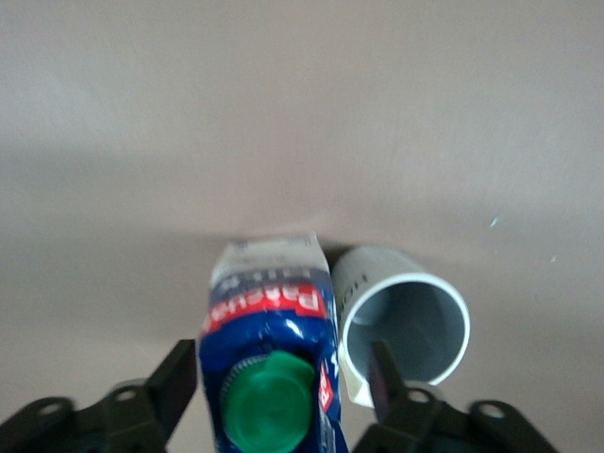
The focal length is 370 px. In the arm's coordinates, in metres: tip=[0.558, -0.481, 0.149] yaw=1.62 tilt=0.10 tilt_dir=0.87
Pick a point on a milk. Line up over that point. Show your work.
Milk: at (270, 331)
Spot straight below the gripper: (282, 368)
Gap right in the picture ~ -0.005 m
Gap up in the picture ~ 0.022 m
Picture right, in the arm's axes = (cos(yaw), sin(yaw)) = (cos(1.62), sin(1.62)) = (-0.049, 0.999)
Picture up, in the arm's axes = (-sin(yaw), cos(yaw)) = (-0.999, -0.049)
Move = gap right * picture right + gap up * picture up = -0.005 * (-0.049, 0.999) + 0.022 * (-0.999, -0.049) = (-0.022, -0.006) m
Target = tip + move = (0.558, -0.481) + (-0.022, -0.006) = (0.536, -0.487) m
Length of the move = sqrt((-0.022)**2 + (-0.006)**2) = 0.023 m
Lined up before moving (within 0.02 m)? 0.023 >= 0.02, so no
